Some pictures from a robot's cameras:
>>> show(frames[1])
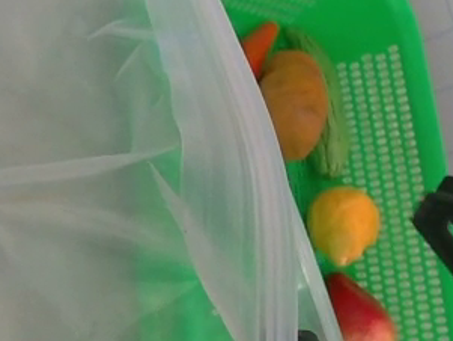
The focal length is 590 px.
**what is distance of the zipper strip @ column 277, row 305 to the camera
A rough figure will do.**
9 cm

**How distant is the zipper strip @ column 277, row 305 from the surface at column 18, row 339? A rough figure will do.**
26 cm

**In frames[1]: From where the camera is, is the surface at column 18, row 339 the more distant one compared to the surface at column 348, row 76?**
No

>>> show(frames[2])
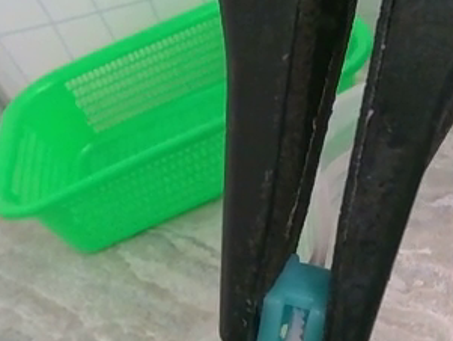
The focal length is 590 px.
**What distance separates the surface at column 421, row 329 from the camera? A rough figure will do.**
39 cm

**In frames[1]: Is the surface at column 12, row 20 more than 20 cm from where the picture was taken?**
Yes

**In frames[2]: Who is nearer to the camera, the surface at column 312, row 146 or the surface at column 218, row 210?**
The surface at column 312, row 146

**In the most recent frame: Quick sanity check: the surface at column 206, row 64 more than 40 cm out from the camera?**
Yes

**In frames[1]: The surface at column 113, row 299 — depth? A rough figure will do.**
36 cm

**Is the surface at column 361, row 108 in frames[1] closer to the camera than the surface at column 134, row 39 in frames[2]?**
Yes

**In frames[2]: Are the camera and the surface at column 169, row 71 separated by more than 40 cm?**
Yes

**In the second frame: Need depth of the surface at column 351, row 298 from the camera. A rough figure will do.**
7 cm

